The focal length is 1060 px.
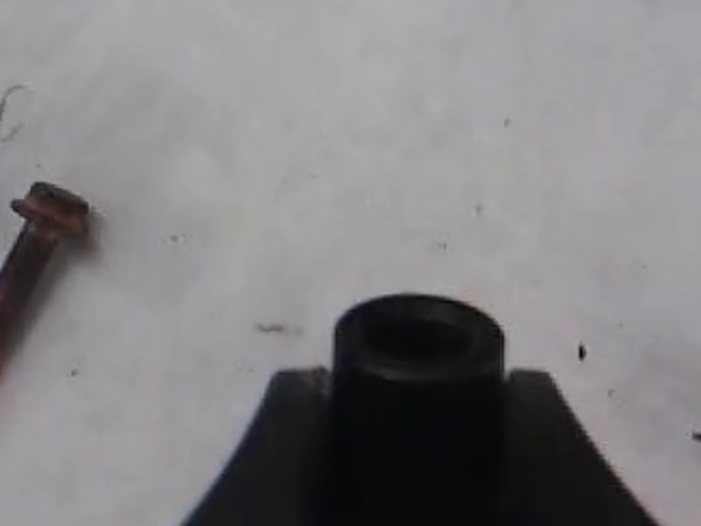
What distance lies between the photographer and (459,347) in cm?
11.7

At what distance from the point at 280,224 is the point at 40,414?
6.7cm

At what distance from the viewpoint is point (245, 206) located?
0.240m

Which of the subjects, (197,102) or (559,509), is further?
(197,102)

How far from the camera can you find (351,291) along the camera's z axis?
23.7cm

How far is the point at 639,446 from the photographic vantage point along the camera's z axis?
235 millimetres

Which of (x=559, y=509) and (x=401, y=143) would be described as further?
(x=401, y=143)

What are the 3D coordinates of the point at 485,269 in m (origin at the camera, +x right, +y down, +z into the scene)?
(0.030, 0.001, 0.236)

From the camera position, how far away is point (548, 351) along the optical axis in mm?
236

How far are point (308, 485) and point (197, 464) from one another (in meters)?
0.147

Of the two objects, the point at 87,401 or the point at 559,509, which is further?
the point at 87,401

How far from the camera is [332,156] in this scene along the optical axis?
240mm

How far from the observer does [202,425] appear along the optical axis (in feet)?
0.789

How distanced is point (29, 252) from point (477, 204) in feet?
0.323

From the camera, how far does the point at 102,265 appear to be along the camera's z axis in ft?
0.795

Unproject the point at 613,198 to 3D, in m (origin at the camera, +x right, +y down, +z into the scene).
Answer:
(0.059, -0.014, 0.234)

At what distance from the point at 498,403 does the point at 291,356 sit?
129 millimetres

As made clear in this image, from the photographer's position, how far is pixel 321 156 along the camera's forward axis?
0.240 m

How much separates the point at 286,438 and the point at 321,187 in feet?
0.455

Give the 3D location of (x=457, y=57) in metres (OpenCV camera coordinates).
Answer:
(0.024, -0.047, 0.238)
